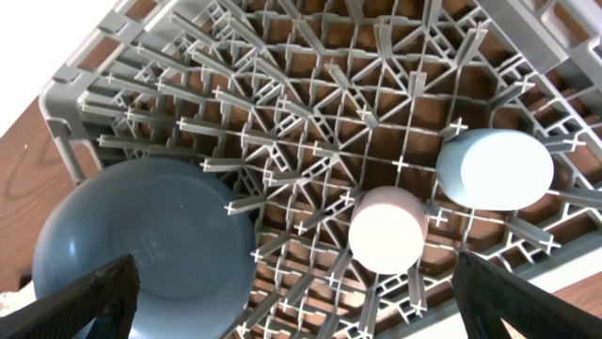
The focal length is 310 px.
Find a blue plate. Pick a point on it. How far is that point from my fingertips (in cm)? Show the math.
Where the fingertips would meet: pixel (297, 280), depth ~ 9.5 cm
Blue plate: pixel (145, 211), depth ~ 26.6 cm
Forward = object depth - fingertip depth = 26.6 - 9.5 = 17.1 cm
Right of the fingertips ~ -13.3 cm
Down from the fingertips ~ 0.3 cm
Distance = sqrt(forward**2 + right**2 + down**2) = sqrt(17.1**2 + (-13.3)**2 + 0.3**2) = 21.7 cm
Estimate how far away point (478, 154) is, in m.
0.217
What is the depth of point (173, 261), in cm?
25.8
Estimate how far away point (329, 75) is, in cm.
35.7
